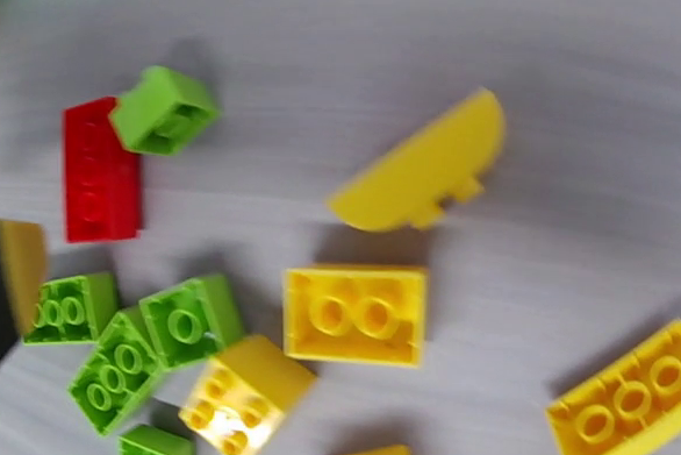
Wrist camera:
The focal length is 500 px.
Is the yellow square brick seen at (248, 386) thinner than 4.6 cm across?
(A) Yes
(B) No
Answer: A
Relative to the yellow block seen at (438, 163), is the yellow square brick seen at (248, 386) up or down in the image?
(A) up
(B) down
Answer: B
Which way must the yellow block seen at (438, 163) move to reach the yellow square brick seen at (248, 386), left or right?
(A) left
(B) right
Answer: A
Consider the yellow square brick seen at (248, 386). Is the yellow lego seen at (619, 416) to its right or its left in the image?
(A) left
(B) right
Answer: B
Ignoring horizontal offset, is the yellow block seen at (438, 163) down or up from the yellow lego seen at (619, 416) in the frame?
(A) down
(B) up
Answer: B
